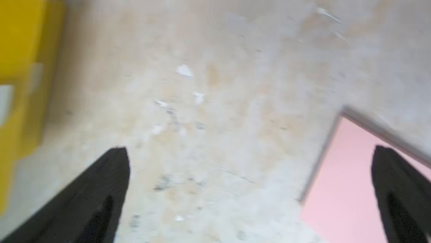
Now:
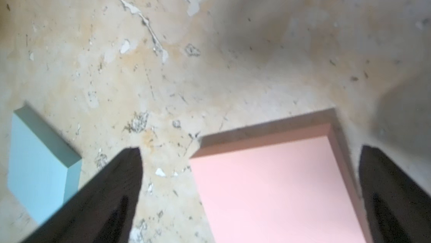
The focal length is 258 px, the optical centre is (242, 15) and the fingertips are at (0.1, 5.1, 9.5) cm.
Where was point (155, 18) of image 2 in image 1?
[176, 108]
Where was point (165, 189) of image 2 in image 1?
[182, 231]
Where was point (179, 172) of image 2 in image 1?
[192, 214]
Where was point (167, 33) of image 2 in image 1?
[184, 116]
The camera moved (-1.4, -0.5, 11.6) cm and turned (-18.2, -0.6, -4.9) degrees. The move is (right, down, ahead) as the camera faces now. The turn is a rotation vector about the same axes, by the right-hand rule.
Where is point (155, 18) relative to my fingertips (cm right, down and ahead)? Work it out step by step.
Match in image 1: (176, 108)
Lens distortion: small
With the camera's turn undone = (176, 108) rotated by (18.2, 0.6, 4.9) degrees = (179, 17)
Parallax in x = 179 - 155 = 24 px
Pixels from centre = 179 - 242 = -63 px
Depth = (focal length × move right - pixels from centre × move ahead) / parallax = (258 × (-1.4) - (-63) × 11.6) / 24 = (-361.2 - (-730.8)) / 24 = 369.6 / 24 = 15.4 cm
Right of the camera = (x - centre x) × depth / focal length = (155 - 242) × 15.4 / 258 = -5.2 cm
Down from the camera = (y - centre y) × depth / focal length = (18 - 15) × 15.4 / 258 = 0.2 cm
From the fingertips = (right, down, depth) - fingertips = (-5.2, 0.2, 15.4) - (0.1, 5.1, 9.5) = (-5.3, -4.9, 5.9) cm
Is that point where the fingertips would close? no
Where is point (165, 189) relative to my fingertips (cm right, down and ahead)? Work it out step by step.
Match in image 1: (182, 231)
Lens distortion: small
With the camera's turn undone = (182, 231) rotated by (18.2, 0.6, 4.9) degrees = (183, 113)
Parallax in y = 113 - 189 = -76 px
Pixels from centre = 113 - 15 = 98 px
Depth = (focal length × move down - pixels from centre × move ahead) / parallax = (258 × (-0.5) - 98 × 11.6) / (-76) = (-129 - 1136.8) / (-76) = -1265.8 / (-76) = 16.7 cm
Right of the camera ≈ -5.0 cm
Down from the camera ≈ 10.6 cm
From the fingertips = (right, down, depth) - fingertips = (-5.0, 10.6, 16.7) - (0.1, 5.1, 9.5) = (-5.1, 5.5, 7.2) cm
Is that point where the fingertips would close? no
